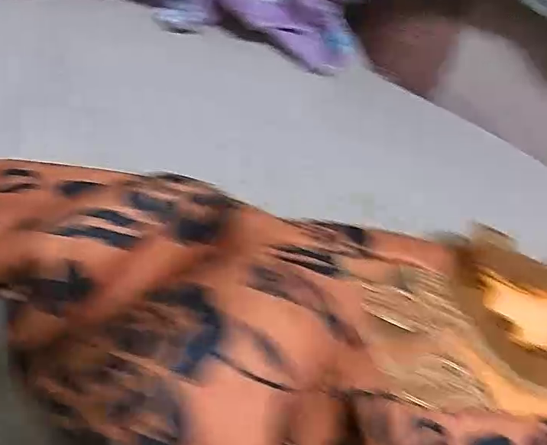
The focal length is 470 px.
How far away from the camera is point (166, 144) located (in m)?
0.312

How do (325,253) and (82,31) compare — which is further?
(82,31)

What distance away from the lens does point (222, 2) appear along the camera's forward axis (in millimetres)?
418

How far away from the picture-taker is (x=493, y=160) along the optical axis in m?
0.449

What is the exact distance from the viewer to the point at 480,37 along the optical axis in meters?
0.478

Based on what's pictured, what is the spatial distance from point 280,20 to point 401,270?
282 millimetres

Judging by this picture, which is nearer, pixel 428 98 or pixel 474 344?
pixel 474 344

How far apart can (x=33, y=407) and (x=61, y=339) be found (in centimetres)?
4.0

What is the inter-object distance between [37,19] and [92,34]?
74 mm

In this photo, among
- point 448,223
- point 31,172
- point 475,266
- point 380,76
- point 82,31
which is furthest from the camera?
point 380,76

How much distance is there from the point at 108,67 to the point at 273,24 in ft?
0.520

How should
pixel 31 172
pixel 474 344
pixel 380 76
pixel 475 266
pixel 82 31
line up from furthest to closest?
1. pixel 380 76
2. pixel 82 31
3. pixel 475 266
4. pixel 474 344
5. pixel 31 172

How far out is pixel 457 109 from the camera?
52.5cm

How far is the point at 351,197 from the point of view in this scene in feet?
1.066

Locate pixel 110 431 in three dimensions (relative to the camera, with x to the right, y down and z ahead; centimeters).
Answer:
(-5.6, 6.8, 13.9)

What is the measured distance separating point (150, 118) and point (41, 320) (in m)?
0.196

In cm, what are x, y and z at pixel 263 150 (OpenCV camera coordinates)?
(-0.7, -5.2, 33.5)

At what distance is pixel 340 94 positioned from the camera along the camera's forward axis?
43.5 cm

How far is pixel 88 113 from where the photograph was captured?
317 mm

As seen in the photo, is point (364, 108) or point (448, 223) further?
point (364, 108)

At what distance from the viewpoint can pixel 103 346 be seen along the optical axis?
0.511 ft

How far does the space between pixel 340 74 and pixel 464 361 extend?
329 millimetres

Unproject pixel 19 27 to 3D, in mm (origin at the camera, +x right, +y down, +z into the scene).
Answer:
(-245, -208, 388)
